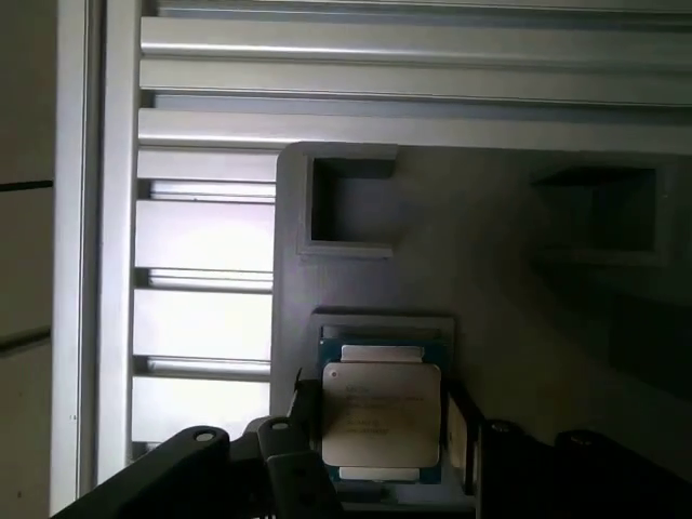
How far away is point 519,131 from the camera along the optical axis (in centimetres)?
18.3

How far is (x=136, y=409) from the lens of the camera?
19.3cm

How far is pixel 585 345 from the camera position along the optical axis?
182 mm

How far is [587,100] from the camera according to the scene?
0.604 feet

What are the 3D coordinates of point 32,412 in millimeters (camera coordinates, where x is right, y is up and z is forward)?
(-785, -369, 1056)

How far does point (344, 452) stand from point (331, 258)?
7.6cm

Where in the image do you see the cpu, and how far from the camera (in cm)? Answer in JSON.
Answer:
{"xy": [381, 415], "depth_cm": 15.3}

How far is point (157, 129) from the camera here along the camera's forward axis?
0.188 metres

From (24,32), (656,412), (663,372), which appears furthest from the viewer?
(24,32)

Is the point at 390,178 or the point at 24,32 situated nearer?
the point at 390,178

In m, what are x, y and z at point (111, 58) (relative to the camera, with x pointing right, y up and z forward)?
(-0.104, 0.091, 0.186)

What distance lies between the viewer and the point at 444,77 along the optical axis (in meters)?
0.185

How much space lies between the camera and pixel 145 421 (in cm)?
19.3

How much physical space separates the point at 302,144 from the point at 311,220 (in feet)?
0.170

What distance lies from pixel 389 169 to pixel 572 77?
3.80 inches

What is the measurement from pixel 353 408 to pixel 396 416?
0.016 metres

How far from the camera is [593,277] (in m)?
0.180
